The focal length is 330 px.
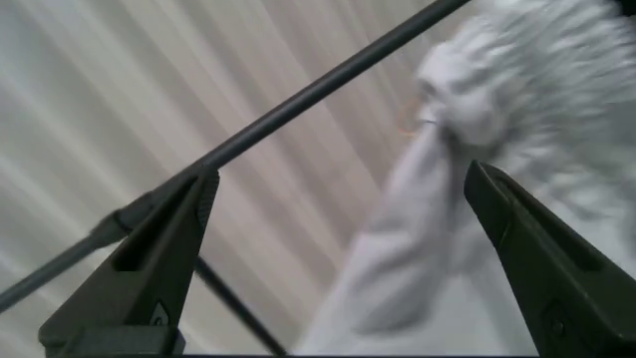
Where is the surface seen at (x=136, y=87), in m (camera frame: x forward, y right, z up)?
(0.900, -0.512, 0.259)

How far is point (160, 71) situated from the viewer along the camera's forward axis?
2.964 feet

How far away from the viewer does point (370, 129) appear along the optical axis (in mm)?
1083

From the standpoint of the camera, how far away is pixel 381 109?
3.510ft

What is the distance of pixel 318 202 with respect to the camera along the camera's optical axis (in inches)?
44.11

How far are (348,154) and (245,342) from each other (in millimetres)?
798

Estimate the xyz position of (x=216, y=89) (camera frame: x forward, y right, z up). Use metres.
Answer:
(0.948, -0.298, 0.265)

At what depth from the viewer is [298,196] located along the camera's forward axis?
1.102 meters

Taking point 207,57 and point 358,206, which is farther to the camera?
point 358,206

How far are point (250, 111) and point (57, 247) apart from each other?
713 millimetres

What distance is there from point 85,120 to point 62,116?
0.183ft

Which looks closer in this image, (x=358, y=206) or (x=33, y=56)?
(x=33, y=56)

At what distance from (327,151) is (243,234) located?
1.319 ft

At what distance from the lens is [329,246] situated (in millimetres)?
1173

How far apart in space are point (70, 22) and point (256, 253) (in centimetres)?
84.9

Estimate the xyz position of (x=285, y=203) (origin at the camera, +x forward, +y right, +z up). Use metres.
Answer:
(1.101, -0.110, -0.085)

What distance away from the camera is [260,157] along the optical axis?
1.041 meters

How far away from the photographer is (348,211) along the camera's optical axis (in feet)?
3.771

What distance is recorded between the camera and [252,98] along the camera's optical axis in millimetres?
979

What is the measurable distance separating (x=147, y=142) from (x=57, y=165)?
0.817 feet
